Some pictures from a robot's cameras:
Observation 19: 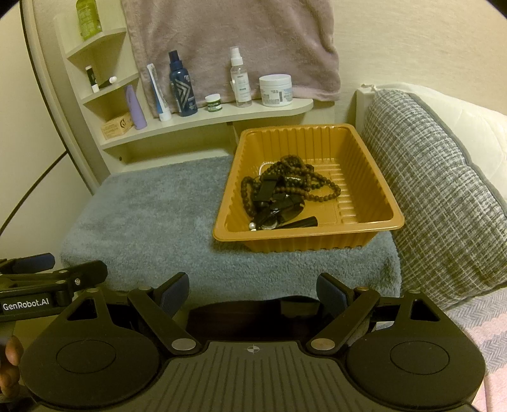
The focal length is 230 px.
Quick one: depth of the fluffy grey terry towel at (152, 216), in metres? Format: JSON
{"value_m": 0.384}
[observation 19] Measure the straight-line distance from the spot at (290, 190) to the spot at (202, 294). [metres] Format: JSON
{"value_m": 0.194}
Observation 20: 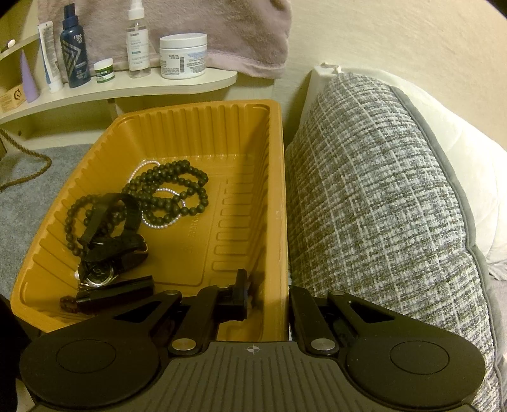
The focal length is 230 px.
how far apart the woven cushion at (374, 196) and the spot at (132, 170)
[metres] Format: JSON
{"value_m": 0.267}
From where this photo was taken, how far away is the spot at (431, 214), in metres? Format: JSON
{"value_m": 0.125}
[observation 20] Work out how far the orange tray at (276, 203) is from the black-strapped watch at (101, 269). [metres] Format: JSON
{"value_m": 0.154}
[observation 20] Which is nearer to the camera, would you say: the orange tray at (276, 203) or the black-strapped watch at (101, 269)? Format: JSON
{"value": "orange tray"}
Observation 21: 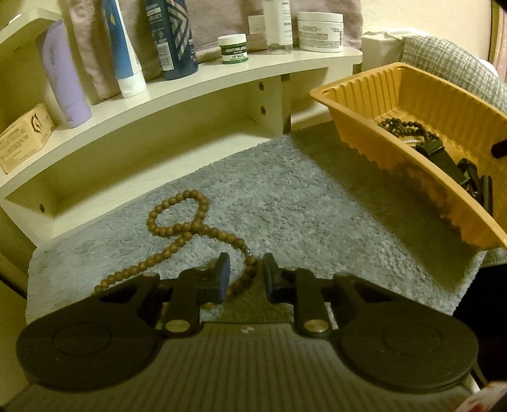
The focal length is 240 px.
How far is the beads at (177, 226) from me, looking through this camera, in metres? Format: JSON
{"value_m": 0.191}
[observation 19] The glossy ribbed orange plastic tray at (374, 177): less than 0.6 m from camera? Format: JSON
{"value": true}
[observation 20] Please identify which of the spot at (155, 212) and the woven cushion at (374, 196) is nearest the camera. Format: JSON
{"value": "woven cushion at (374, 196)"}
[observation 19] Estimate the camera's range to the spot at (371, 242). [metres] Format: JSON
{"value_m": 0.281}
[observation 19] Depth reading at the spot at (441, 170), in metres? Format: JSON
{"value_m": 0.223}
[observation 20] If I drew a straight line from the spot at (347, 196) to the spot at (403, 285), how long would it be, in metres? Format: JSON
{"value_m": 0.077}
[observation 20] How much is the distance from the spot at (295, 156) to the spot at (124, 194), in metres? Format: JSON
{"value_m": 0.182}
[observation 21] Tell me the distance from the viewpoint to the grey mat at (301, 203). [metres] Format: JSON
{"value_m": 0.199}
